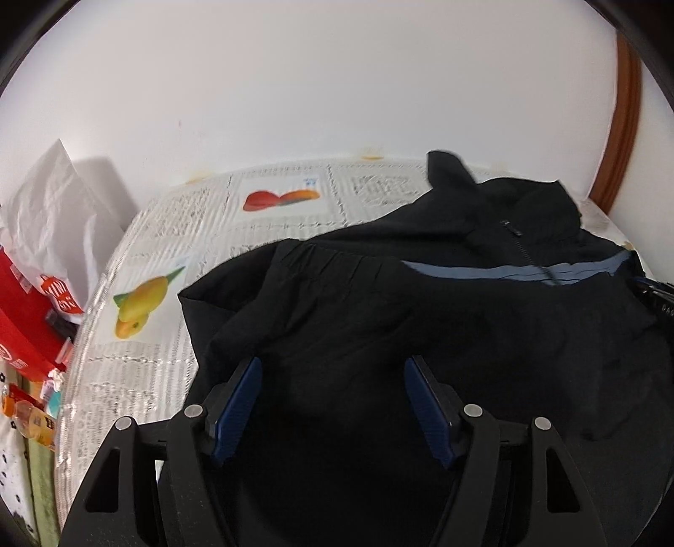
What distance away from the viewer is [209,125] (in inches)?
10.23

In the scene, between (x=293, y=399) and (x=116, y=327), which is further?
(x=116, y=327)

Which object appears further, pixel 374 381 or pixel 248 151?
pixel 248 151

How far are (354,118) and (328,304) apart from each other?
275 millimetres

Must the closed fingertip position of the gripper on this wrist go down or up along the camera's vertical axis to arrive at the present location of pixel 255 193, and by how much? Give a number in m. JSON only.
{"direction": "up", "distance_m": 0.146}

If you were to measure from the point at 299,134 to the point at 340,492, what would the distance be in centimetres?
36.1

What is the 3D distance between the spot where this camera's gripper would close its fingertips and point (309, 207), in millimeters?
174

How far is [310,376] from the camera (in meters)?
0.123

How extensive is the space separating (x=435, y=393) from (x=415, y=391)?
16 millimetres

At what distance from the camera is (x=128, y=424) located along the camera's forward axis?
0.056 metres

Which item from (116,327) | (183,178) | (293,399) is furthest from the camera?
(183,178)

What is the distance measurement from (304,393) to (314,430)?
0.019 meters

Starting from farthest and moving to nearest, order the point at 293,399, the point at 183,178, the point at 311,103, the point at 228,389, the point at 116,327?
the point at 183,178 → the point at 311,103 → the point at 116,327 → the point at 293,399 → the point at 228,389

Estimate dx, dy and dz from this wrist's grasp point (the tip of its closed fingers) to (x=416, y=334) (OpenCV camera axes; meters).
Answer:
(0.045, -0.011, 0.003)

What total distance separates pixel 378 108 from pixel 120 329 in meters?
0.376

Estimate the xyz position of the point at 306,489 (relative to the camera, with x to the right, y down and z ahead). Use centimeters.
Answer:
(-1.2, 8.8, 8.9)

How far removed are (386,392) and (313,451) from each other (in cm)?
4.5

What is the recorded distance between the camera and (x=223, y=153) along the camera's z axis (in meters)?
0.295

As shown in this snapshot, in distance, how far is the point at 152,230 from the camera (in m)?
0.241

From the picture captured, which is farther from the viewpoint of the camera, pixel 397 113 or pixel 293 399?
pixel 397 113

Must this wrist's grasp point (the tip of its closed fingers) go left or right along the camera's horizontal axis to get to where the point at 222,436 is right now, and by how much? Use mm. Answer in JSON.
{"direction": "left", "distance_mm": 33}

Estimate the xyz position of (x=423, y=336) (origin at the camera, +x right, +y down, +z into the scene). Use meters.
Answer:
(0.049, 0.025, 0.133)

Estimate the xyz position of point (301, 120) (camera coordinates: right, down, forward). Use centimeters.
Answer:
(-4.0, -21.7, 27.9)

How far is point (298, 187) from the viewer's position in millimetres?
281

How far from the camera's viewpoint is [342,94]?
10.09 inches

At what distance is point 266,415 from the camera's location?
0.110m

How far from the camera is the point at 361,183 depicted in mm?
285
